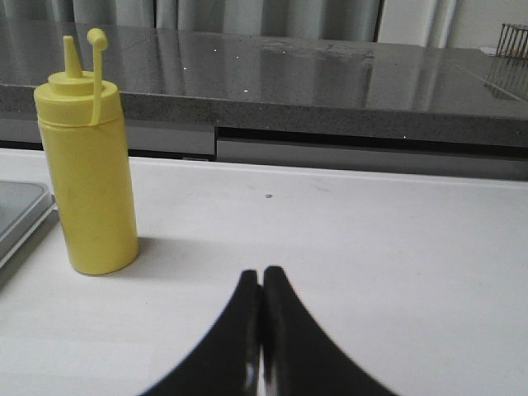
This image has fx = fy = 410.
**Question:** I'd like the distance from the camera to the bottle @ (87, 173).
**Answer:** 31.8 centimetres

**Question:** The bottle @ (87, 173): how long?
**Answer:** 19.9 centimetres

